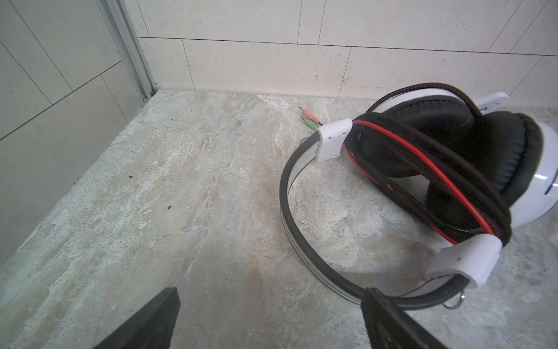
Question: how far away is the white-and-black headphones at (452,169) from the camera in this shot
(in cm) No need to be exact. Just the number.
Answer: 15

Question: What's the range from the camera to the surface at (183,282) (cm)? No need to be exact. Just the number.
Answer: 17

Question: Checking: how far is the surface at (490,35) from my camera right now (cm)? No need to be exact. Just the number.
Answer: 33

